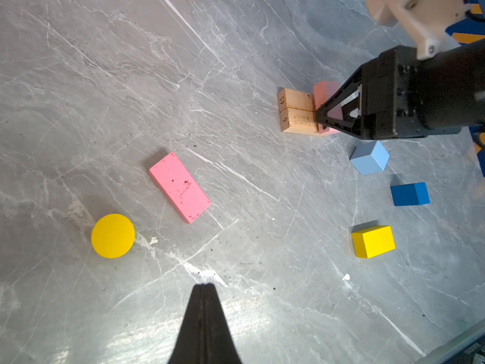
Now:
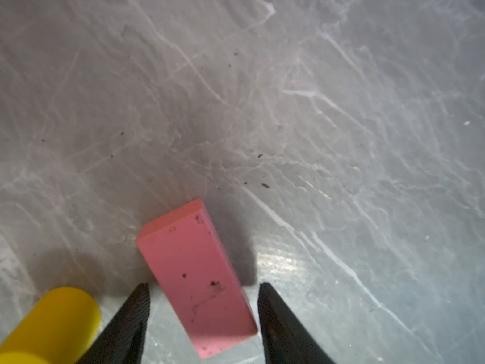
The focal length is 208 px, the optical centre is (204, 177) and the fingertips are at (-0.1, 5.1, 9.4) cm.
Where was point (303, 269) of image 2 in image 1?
[223, 179]
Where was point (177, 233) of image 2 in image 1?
[166, 162]
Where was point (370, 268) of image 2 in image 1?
[249, 173]
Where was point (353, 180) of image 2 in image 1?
[227, 138]
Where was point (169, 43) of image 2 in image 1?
[144, 99]
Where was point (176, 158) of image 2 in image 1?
[156, 140]
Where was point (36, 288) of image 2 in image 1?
[94, 221]
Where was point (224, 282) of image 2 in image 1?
[190, 180]
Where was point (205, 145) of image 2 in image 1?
[166, 133]
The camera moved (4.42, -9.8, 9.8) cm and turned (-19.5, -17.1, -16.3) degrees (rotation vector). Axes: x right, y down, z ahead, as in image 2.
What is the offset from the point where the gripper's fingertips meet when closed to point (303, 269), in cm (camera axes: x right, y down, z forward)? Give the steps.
Match in image 1: (223, 179)
Lens distortion: small
Without the rotation = (223, 179) rotated by (19.5, 17.1, 16.3) degrees = (301, 119)
Shift in y = 119 - 269 = -150 px
Pixels from centre = 119 - 177 = -58 px
Depth = (focal length * move down - pixels from centre * move ahead) / shift = (208 * (-9.8) - (-58) * 9.8) / (-150) = (-2038.4 - (-568.4)) / (-150) = -1470 / (-150) = 9.8 cm
Right of the camera: about 4.7 cm
Down from the camera: about 4.1 cm
Offset = (right, down, depth) - fingertips = (4.7, 4.1, 9.8) - (-0.1, 5.1, 9.4) = (4.8, -1.0, 0.4) cm
Would the fingertips close on that exact spot? maybe
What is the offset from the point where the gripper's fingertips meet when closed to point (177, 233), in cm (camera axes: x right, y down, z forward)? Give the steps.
Match in image 1: (166, 162)
Lens distortion: small
Without the rotation = (166, 162) rotated by (19.5, 17.1, 16.3) degrees = (245, 85)
Shift in y = 85 - 233 = -148 px
Pixels from centre = 85 - 177 = -92 px
Depth = (focal length * move down - pixels from centre * move ahead) / shift = (208 * (-9.8) - (-92) * 9.8) / (-148) = (-2038.4 - (-901.6)) / (-148) = -1136.8 / (-148) = 7.7 cm
Right of the camera: about -1.0 cm
Down from the camera: about 1.9 cm
Offset = (right, down, depth) - fingertips = (-1.0, 1.9, 7.7) - (-0.1, 5.1, 9.4) = (-0.9, -3.2, -1.7) cm
Would the fingertips close on that exact spot? no
